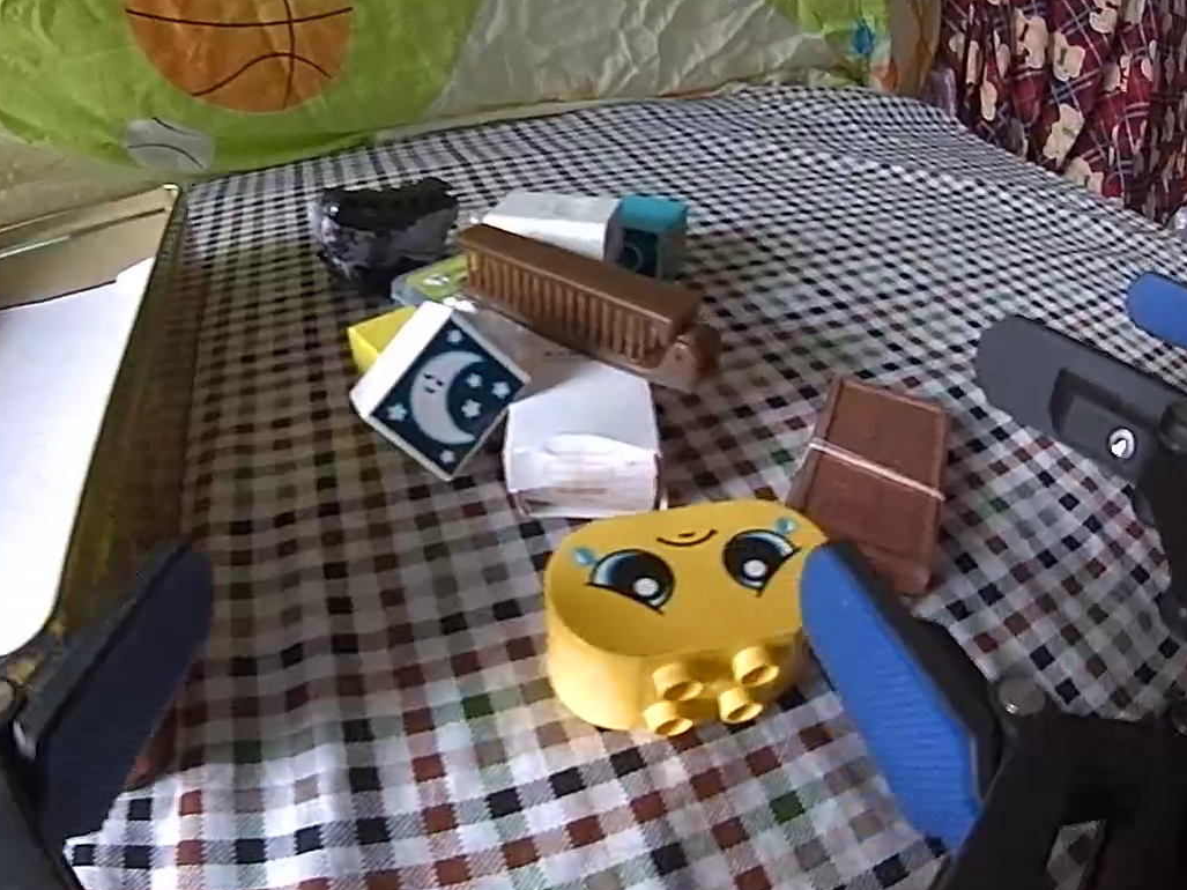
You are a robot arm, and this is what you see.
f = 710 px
From this photo, how wide is the brown bar near 598,308?
Around 2.8 cm across.
Say which is more distant from the camera: the yellow face block near 675,610 or the gold tin.
The gold tin, I'd say.
distance camera the yellow toy block near 361,333
23.0 cm.
